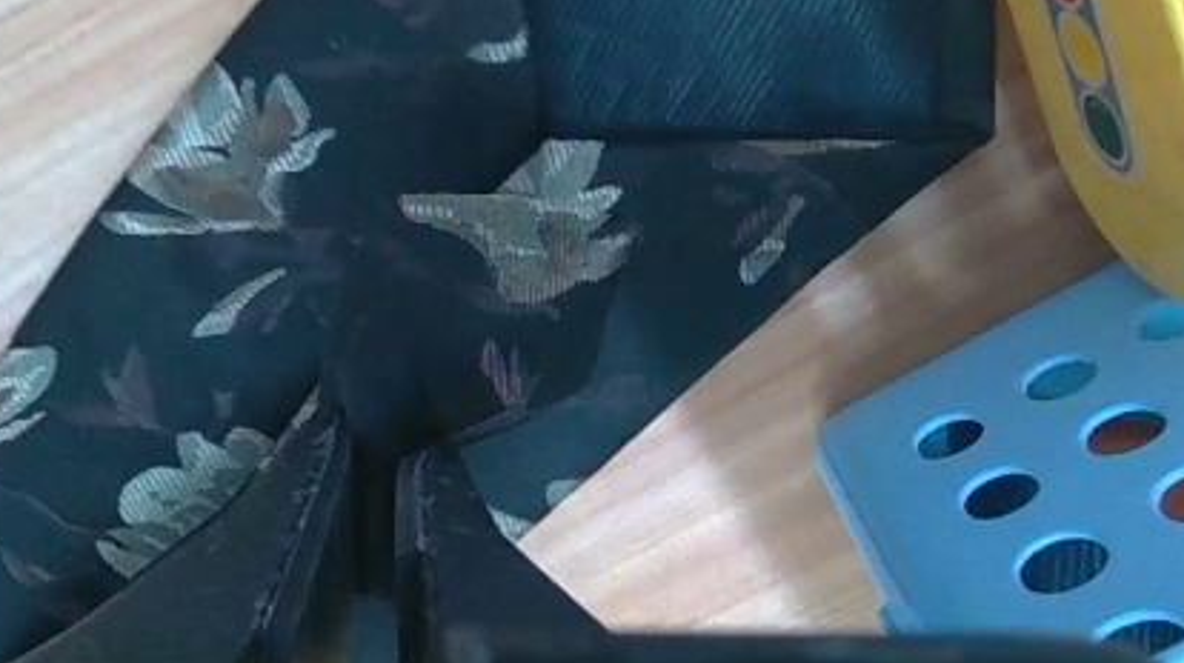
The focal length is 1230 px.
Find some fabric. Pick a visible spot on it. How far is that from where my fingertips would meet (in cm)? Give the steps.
Where the fingertips would meet: pixel (375, 450), depth ≈ 14.9 cm
Fabric: pixel (602, 72), depth ≈ 15.2 cm
Ahead = object depth - fingertip depth = 15.2 - 14.9 = 0.3 cm
Right of the fingertips ≈ 2.8 cm
Down from the fingertips ≈ -4.6 cm
Total distance = √(ahead² + right² + down²) = √(0.3² + 2.8² + (-4.6)²) = 5.4 cm
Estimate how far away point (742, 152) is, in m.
0.155
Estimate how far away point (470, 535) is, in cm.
10.4
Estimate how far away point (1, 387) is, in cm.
17.1
